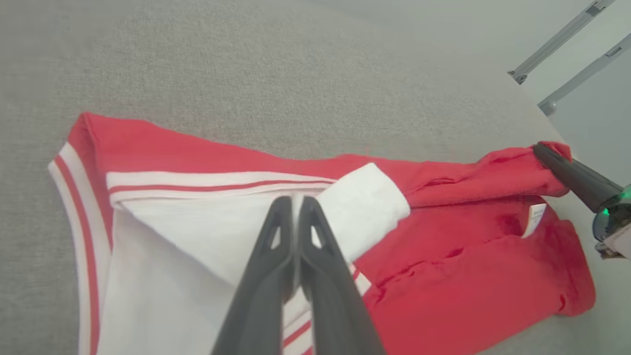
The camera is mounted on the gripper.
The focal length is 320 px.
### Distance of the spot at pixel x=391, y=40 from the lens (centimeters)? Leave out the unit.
45.4

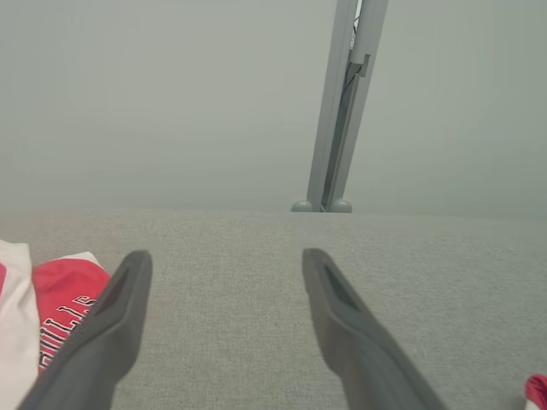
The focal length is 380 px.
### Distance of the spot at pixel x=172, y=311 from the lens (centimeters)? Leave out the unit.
27.0

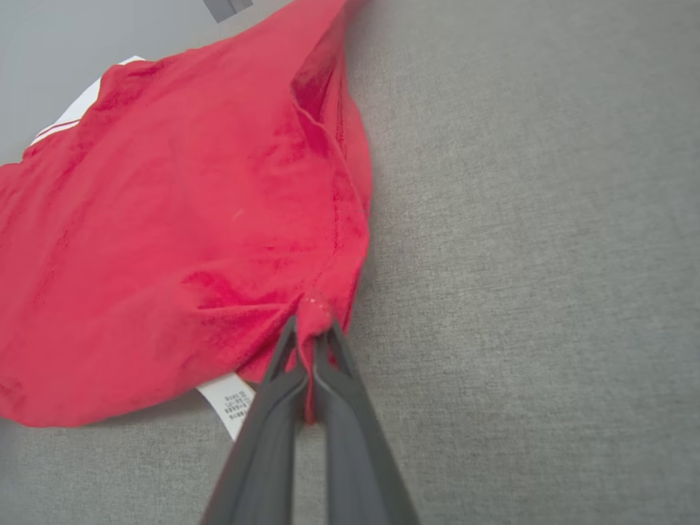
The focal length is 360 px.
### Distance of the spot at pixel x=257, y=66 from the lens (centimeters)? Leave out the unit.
25.2

